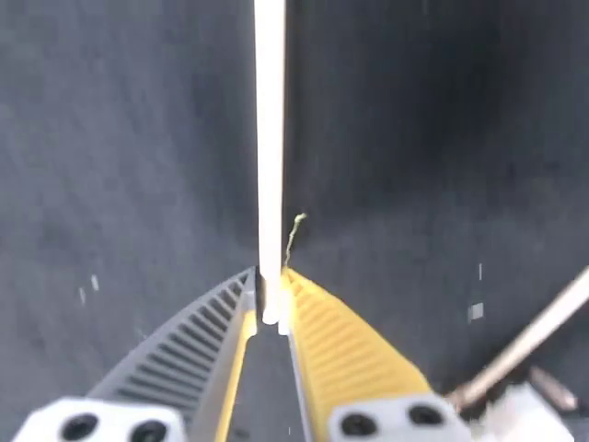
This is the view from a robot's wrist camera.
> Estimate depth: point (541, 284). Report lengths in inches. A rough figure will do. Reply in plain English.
Along the camera's viewing axis, point (541, 284) is 6 in out.
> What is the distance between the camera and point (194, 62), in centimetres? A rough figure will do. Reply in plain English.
Measured from the camera, point (194, 62) is 10 cm away.
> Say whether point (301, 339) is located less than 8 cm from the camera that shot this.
No.
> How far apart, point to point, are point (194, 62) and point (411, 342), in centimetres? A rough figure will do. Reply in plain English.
Point (411, 342) lies at a distance from point (194, 62) of about 13 cm.
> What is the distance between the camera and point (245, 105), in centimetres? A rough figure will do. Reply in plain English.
The range from the camera to point (245, 105) is 11 cm.
